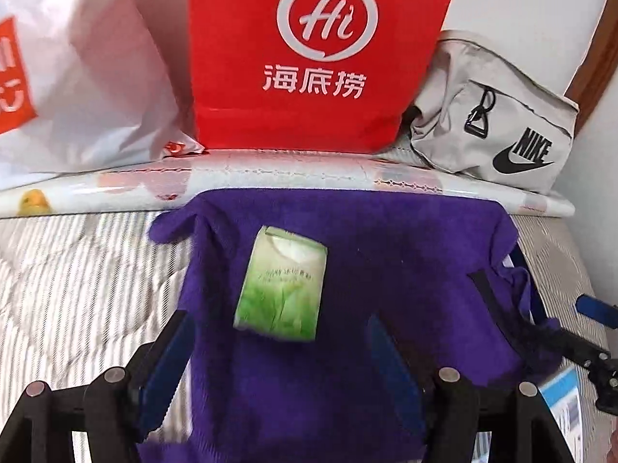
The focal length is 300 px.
What's the 3D distance the black watch strap at (486, 294) to the white roll at (237, 183)?
(A) 13.9 cm (B) 26.7 cm
(B) 26.7 cm
For a two-finger grasp, how wide is the green tissue pack?
(A) 12.0 cm (B) 8.0 cm (C) 3.6 cm (D) 5.4 cm
(D) 5.4 cm
Which lies at a shorter distance from the camera: the white roll or the green tissue pack?
(A) the green tissue pack (B) the white roll
(A) the green tissue pack
Which has the lower depth value, the grey Nike bag at (494, 120) or the red paper bag at (315, 29)?
(A) the grey Nike bag (B) the red paper bag
(B) the red paper bag
